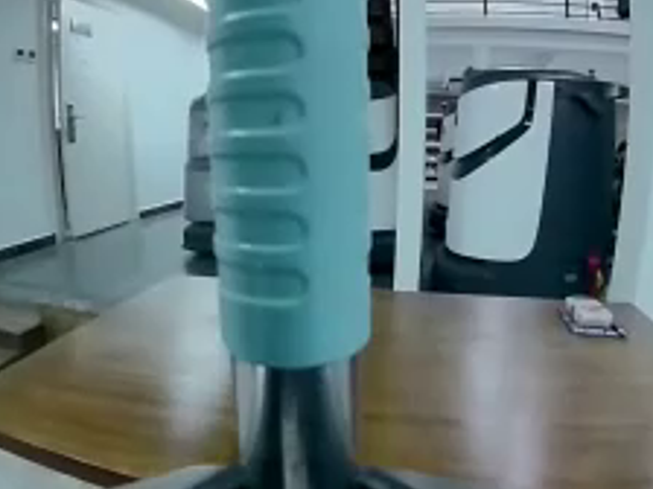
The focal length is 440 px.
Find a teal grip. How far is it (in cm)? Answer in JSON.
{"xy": [287, 100], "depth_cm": 6.0}
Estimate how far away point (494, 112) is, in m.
1.699
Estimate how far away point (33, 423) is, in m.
0.435
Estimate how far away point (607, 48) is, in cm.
571.7
